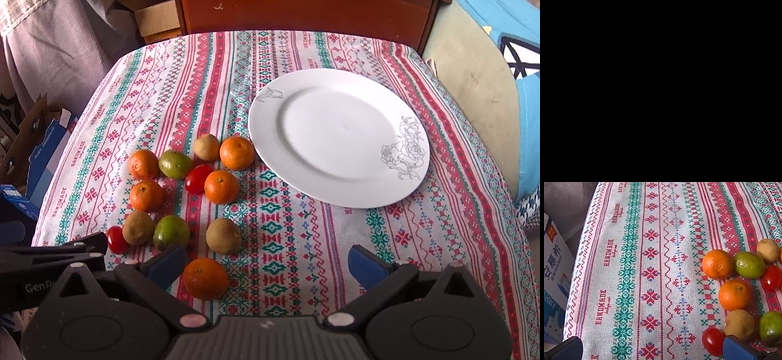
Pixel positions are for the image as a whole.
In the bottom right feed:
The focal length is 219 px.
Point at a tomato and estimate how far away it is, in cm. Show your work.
Location: (712, 341)
Endpoints: (711, 354), (715, 326)
Apparent size = √((715 − 711)² + (354 − 326)²) = 28 px
Actual size ≈ 2.4 cm
Distance = focal length × actual size / apparent size = 219 × 2.4 / 28 = 18.8 cm
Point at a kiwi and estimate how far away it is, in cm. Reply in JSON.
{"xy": [740, 324], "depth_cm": 17.0}
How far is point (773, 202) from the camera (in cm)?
27.6
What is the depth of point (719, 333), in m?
0.18
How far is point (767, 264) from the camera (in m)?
0.22
